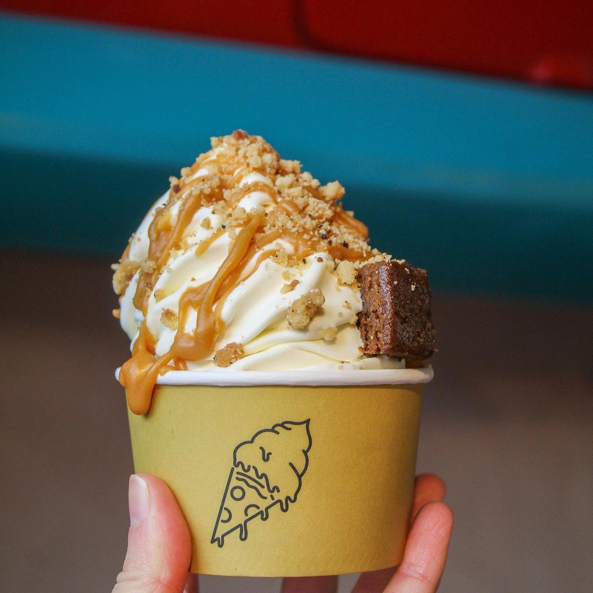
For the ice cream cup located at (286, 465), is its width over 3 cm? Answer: yep
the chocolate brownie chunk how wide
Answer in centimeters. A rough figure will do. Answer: 2
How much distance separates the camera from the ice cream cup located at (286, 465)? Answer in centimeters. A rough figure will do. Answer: 27
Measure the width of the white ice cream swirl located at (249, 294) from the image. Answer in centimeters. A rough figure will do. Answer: 9
